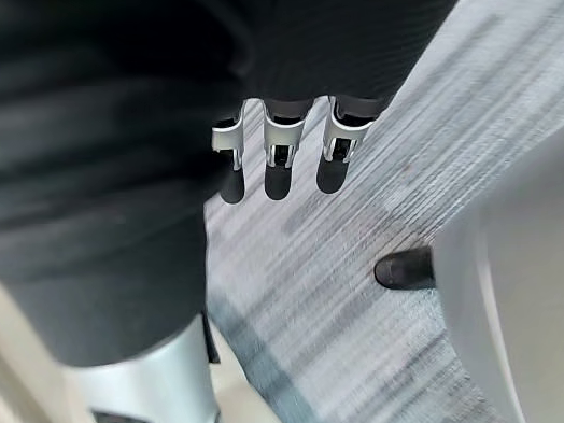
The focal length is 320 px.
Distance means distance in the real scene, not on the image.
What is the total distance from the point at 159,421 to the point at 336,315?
568 mm

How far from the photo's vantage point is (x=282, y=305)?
0.635m

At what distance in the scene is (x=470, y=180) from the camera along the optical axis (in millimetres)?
575

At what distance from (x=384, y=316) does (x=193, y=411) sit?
0.558 m

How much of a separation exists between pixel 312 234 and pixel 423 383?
307 mm

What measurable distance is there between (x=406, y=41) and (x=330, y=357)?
60.0 cm

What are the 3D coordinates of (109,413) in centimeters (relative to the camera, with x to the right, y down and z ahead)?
(-3.5, 4.1, 6.2)

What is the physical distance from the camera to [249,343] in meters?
0.641

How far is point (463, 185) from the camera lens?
1.894ft

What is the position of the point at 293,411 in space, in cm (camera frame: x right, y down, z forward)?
(2.0, 36.8, 59.0)

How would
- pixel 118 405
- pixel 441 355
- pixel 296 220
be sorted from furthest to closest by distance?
pixel 296 220 → pixel 441 355 → pixel 118 405

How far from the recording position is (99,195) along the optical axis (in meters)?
0.049

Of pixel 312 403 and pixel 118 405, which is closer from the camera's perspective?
pixel 118 405

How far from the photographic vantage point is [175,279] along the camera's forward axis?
6.3 centimetres

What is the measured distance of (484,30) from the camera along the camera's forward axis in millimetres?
622

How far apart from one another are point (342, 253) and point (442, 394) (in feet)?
0.883

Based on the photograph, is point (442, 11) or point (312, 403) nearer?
point (442, 11)

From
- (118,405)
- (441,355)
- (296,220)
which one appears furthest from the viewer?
(296,220)

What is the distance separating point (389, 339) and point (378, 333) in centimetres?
1.9

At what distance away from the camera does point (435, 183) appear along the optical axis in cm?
59.1

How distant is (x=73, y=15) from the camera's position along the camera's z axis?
0.131 ft

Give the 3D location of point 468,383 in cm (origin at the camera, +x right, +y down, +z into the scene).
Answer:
(28.9, 26.9, 52.3)
